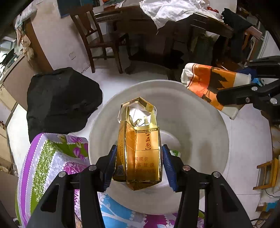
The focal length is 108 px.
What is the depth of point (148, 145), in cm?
10.9
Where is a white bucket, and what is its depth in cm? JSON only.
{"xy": [201, 126], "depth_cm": 22.0}
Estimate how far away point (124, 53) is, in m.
1.384
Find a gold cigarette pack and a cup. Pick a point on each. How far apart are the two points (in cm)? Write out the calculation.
Gold cigarette pack: at (140, 150), depth ≈ 10.8 cm
Cup: at (210, 84), depth ≈ 9.7 cm
Gap in the image plane ≈ 10.6 cm
Depth gap = 10.8 − 9.7 = 1.1 cm
Straight-line distance = √(gap in the image plane² + depth gap²) = √(10.6² + 1.1²) = 10.7 cm
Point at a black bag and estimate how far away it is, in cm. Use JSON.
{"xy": [61, 99], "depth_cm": 68.5}
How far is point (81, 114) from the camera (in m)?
0.809
